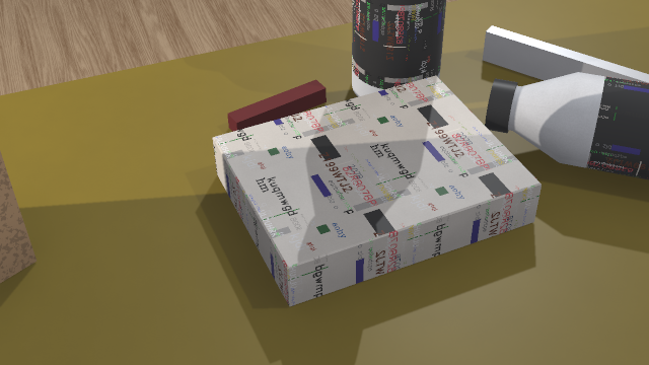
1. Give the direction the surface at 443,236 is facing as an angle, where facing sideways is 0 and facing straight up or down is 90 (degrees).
0
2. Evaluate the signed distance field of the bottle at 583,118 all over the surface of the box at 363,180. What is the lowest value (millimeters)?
5
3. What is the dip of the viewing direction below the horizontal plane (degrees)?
41
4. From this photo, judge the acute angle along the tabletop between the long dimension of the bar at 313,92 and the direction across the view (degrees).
33
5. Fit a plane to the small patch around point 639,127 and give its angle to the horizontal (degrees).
51
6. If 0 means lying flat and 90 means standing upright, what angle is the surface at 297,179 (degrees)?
0
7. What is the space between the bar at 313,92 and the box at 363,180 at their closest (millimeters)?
28
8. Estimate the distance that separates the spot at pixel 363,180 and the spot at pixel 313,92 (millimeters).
110
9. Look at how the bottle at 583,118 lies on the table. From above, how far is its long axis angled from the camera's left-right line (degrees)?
18
